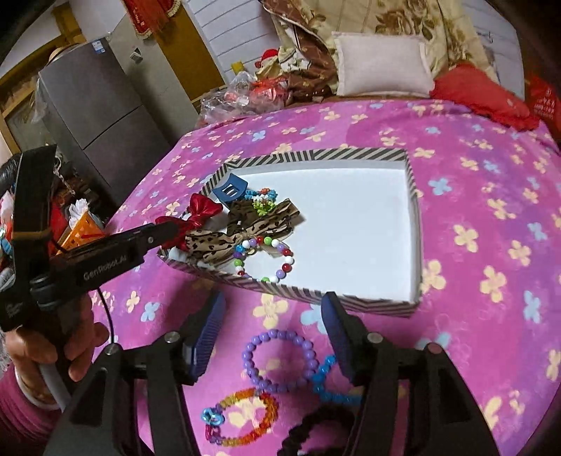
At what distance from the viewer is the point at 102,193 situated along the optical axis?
1.07 m

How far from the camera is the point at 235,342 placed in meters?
0.20

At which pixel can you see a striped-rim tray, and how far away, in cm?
[316,154], 31.7 cm

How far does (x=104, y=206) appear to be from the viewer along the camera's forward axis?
104.9 centimetres

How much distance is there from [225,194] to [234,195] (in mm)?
21

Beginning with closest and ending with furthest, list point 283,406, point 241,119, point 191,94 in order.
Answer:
point 283,406, point 241,119, point 191,94

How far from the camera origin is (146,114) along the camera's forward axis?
1102 millimetres

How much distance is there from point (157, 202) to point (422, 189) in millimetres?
588

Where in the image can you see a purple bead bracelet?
[279, 354]

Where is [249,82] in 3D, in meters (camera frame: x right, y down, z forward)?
(-0.099, -0.751, 0.818)

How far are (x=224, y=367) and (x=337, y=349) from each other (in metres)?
0.15

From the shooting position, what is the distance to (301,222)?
274 millimetres

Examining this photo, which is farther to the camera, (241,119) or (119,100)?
(119,100)

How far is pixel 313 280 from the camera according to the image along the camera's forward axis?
0.22 m

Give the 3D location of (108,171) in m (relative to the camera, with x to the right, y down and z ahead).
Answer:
(-0.974, -0.415, 0.968)

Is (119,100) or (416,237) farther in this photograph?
(119,100)

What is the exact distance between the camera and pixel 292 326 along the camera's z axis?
0.20 m

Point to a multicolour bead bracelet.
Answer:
[270, 258]

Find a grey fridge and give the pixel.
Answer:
[98,115]

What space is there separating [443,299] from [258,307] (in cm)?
19.2

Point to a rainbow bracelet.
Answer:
(242, 417)

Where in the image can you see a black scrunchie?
[316, 431]

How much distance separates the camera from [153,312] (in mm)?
271
